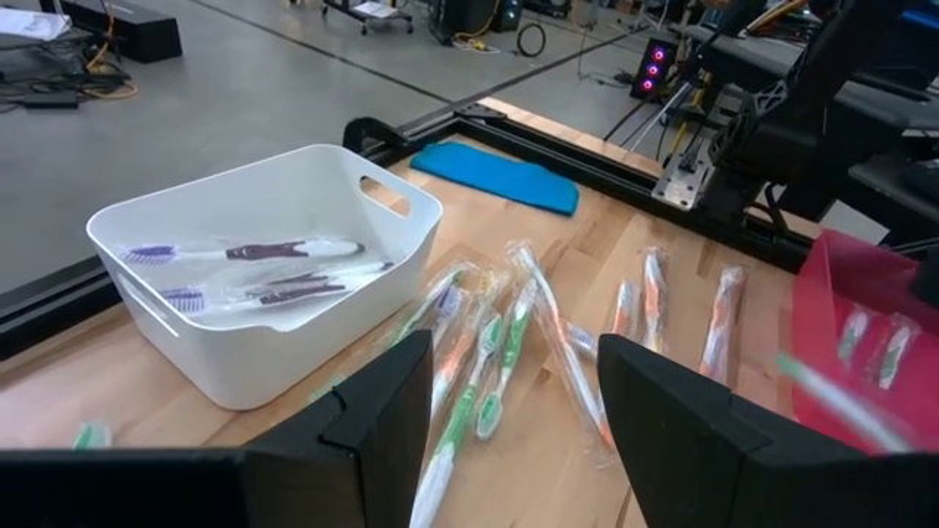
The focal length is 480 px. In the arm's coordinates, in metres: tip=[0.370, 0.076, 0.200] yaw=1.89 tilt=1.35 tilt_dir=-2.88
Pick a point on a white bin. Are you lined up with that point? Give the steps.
White bin: at (266, 279)
Spot straight below the gripper: below the picture
Offset right in the picture ≈ -0.131 m
Offset up in the picture ≈ 0.208 m
Picture right, in the arm's axes = (cos(yaw), sin(yaw)) = (cos(1.89), sin(1.89)) = (-0.314, 0.949)
Picture up, in the arm's axes = (-sin(yaw), cos(yaw)) = (-0.949, -0.314)
Move = offset right × picture right + offset up × picture up = -0.131 × (-0.314, 0.949) + 0.208 × (-0.949, -0.314) = (-0.156, -0.190) m
New position = tip + move = (0.370, 0.076) + (-0.156, -0.190) = (0.214, -0.114) m
Distance to move = √((-0.156)² + (-0.190)²) = 0.246 m
Lined up (within 0.02 m)? 0.246 ≥ 0.02, so no
